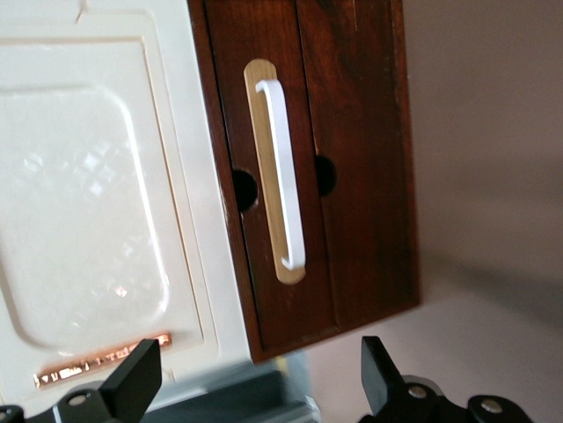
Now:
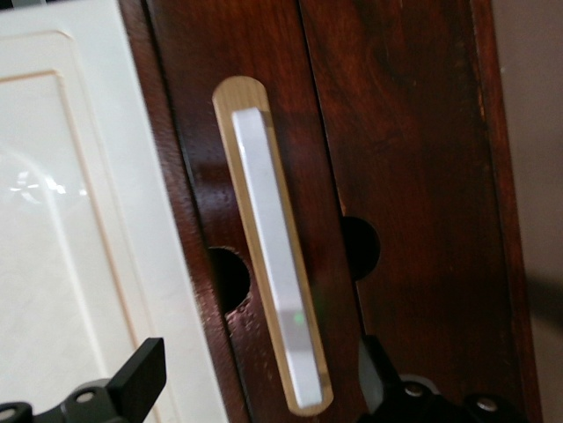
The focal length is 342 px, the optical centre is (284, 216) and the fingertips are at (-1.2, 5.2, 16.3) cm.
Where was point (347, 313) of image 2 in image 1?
[315, 217]
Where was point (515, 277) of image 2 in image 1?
[411, 201]
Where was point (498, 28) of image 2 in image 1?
[407, 52]
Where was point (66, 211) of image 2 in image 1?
[139, 135]
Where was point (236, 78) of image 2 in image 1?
[259, 60]
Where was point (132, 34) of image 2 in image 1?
[194, 22]
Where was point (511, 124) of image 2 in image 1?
[412, 109]
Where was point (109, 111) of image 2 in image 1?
[175, 71]
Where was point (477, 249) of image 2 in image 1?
[391, 183]
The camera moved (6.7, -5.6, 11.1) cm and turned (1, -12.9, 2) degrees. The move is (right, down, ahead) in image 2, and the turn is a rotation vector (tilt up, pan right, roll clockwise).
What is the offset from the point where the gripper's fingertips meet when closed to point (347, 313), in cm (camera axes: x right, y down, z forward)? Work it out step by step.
In image 1: (315, 217)
Lens distortion: small
Corrected for the turn = (315, 217) rotated by (-1, 12.9, -2) degrees = (396, 221)
Shift in y = 221 - 313 = -92 px
Pixels from centre = 221 - 216 = 5 px
Depth = (focal length * move down - pixels from centre * move ahead) / shift = (342 * (-5.6) - 5 * 11.1) / (-92) = (-1915.2 - 55.5) / (-92) = -1970.7 / (-92) = 21.4 cm
Right of the camera = (x - centre x) * depth / focal length = (347 - 284) * 21.4 / 342 = 3.9 cm
Down from the camera = (y - centre y) * depth / focal length = (313 - 216) * 21.4 / 342 = 6.1 cm
From the fingertips = (right, down, depth) - fingertips = (3.9, 6.1, 21.4) - (-1.2, 5.2, 16.3) = (5.1, 0.9, 5.1) cm
Would the fingertips close on that exact spot? no
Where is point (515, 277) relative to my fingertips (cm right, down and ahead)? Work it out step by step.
In image 1: (411, 201)
Lens distortion: small
Corrected for the turn = (411, 201) rotated by (-1, 12.9, -2) degrees = (508, 199)
Shift in y = 199 - 277 = -78 px
Pixels from centre = 199 - 216 = -17 px
Depth = (focal length * move down - pixels from centre * move ahead) / shift = (342 * (-5.6) - (-17) * 11.1) / (-78) = (-1915.2 - (-188.7)) / (-78) = -1726.5 / (-78) = 22.1 cm
Right of the camera = (x - centre x) * depth / focal length = (515 - 284) * 22.1 / 342 = 14.9 cm
Down from the camera = (y - centre y) * depth / focal length = (277 - 216) * 22.1 / 342 = 3.9 cm
From the fingertips = (right, down, depth) - fingertips = (14.9, 3.9, 22.1) - (-1.2, 5.2, 16.3) = (16.1, -1.3, 5.8) cm
Would the fingertips close on that exact spot? no
